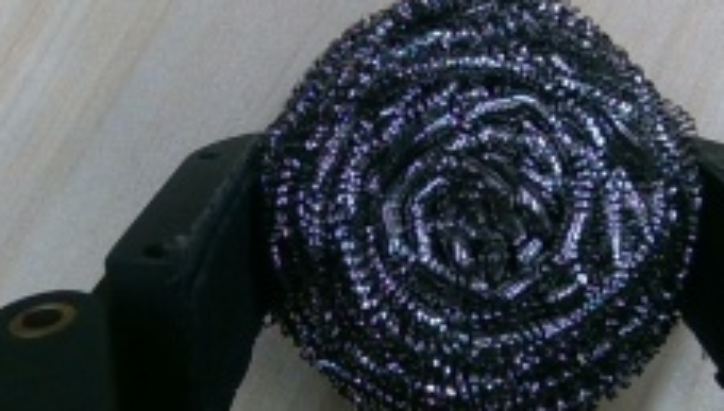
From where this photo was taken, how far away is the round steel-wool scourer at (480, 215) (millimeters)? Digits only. 70
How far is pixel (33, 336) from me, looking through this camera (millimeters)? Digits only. 66
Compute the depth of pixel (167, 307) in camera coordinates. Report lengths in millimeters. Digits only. 67
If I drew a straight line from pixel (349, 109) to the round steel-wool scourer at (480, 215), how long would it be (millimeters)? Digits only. 17
